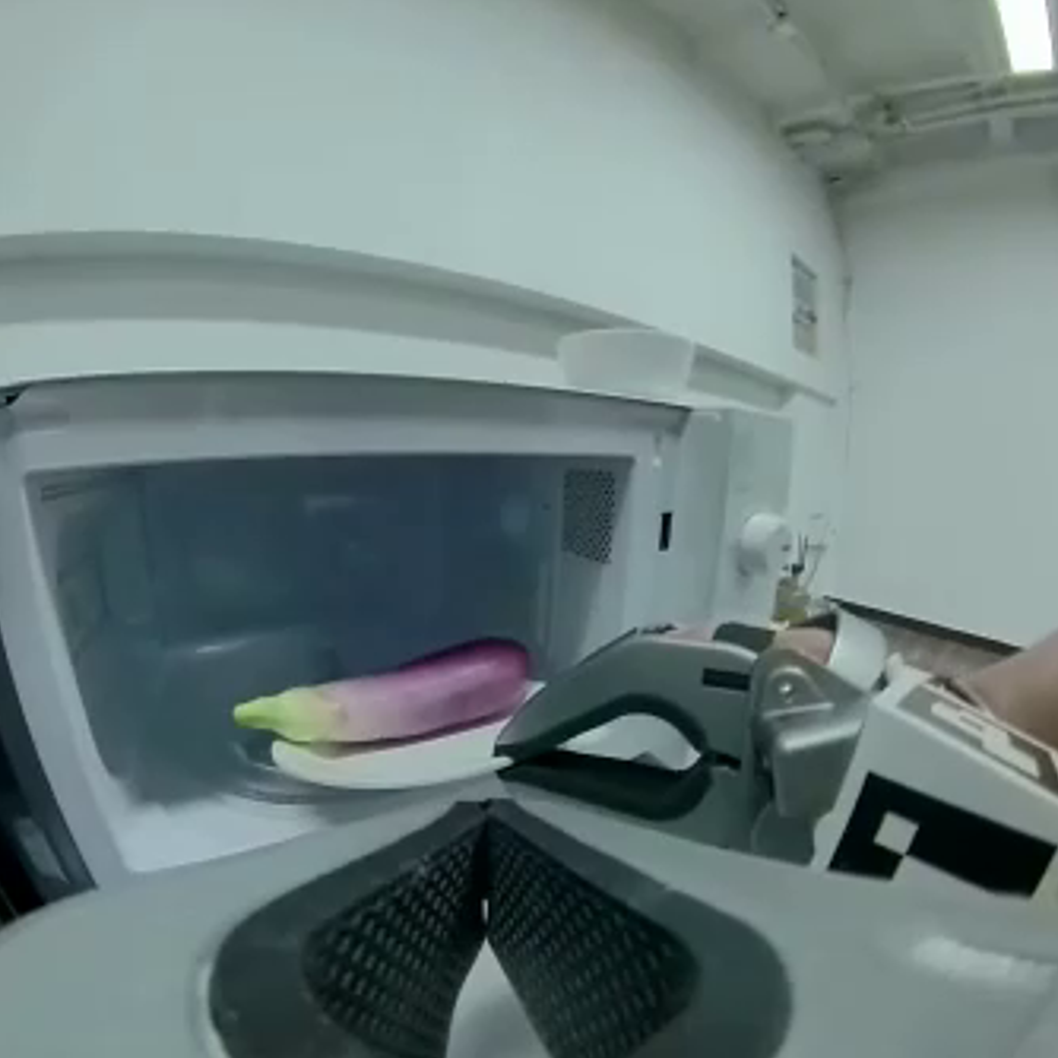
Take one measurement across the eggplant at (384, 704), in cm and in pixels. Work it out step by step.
True span ≈ 13.4 cm
Endpoints: (273, 733), (528, 669)
Apparent span = √((528 − 273)² + (733 − 669)²) = 263 px
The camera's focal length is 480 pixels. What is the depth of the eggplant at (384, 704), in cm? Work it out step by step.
Depth = focal length × true span / apparent span = 480 × 13.4 / 263 = 24.5 cm
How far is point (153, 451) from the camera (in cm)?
14.7
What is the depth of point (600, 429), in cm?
23.9
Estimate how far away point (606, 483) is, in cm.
27.9
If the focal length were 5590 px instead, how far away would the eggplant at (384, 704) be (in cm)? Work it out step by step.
Depth = focal length × true span / apparent span = 5590 × 13.4 / 263 = 284.8 cm
